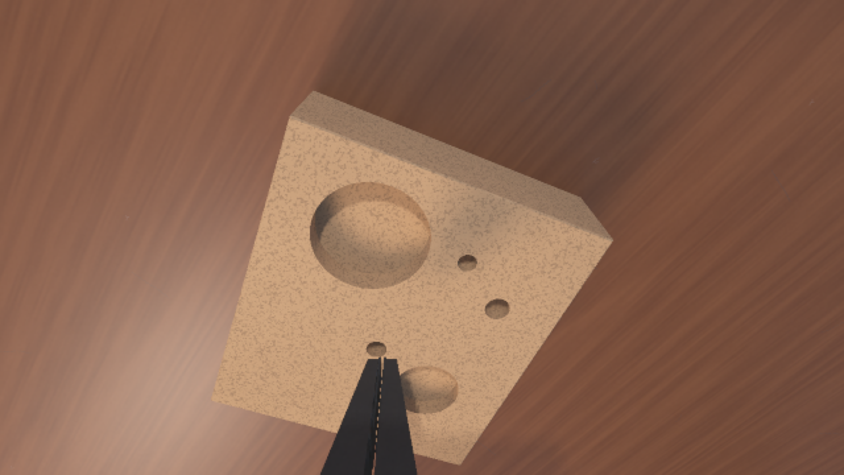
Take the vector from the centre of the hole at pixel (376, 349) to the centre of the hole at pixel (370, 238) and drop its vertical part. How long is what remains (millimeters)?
42
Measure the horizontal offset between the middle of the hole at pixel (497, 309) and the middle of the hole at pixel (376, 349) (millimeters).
43
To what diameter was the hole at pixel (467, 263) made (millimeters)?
6
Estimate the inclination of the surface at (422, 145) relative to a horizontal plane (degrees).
90
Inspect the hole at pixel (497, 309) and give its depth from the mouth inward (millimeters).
5
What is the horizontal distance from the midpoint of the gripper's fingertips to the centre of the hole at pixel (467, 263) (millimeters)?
33
